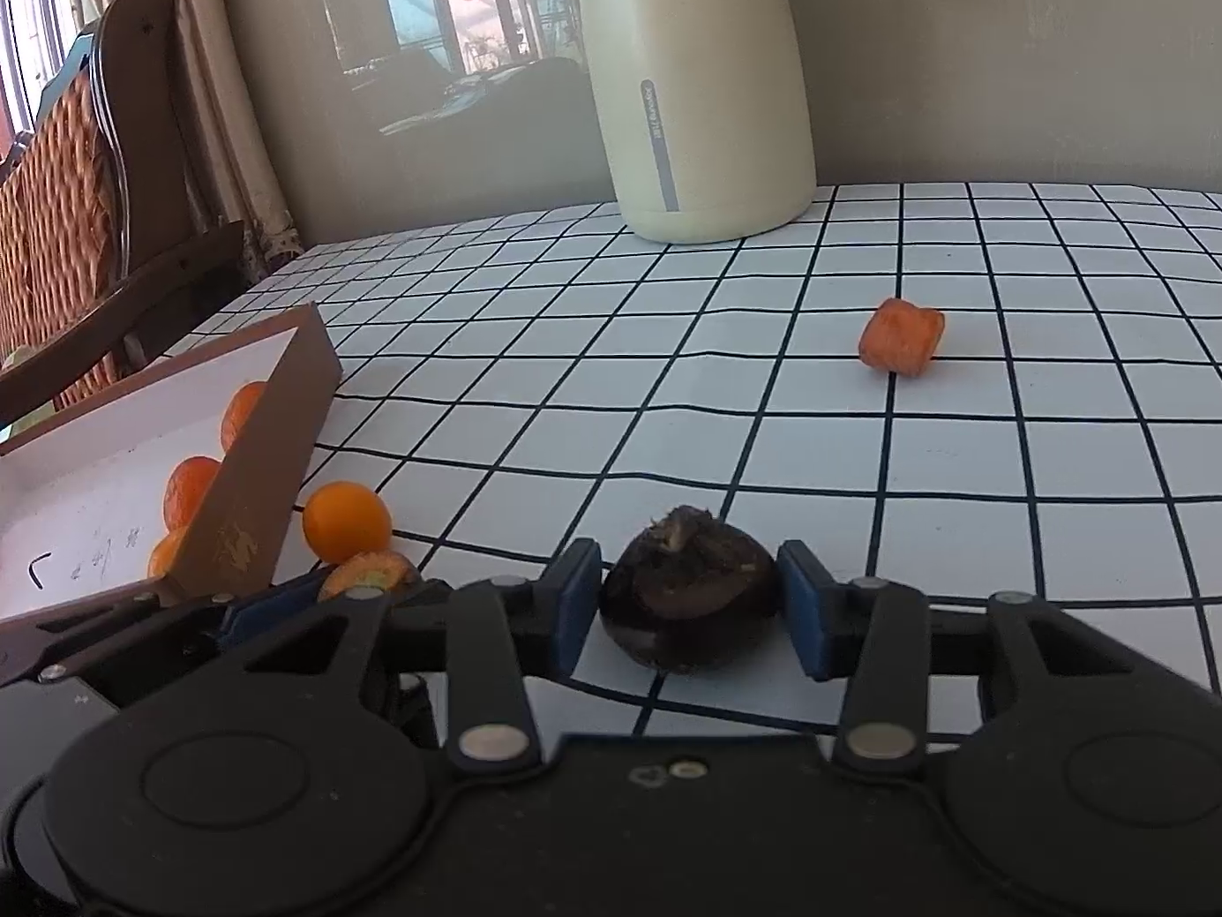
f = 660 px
> If the camera may only move in a straight line, which of the dark fruit located at 688,594 or the tall cream jug is the shorter trip to bump?
The dark fruit.
> Would the tall cream jug lead if the tall cream jug and the dark fruit located at 688,594 got reeled in toward the camera together?
No.
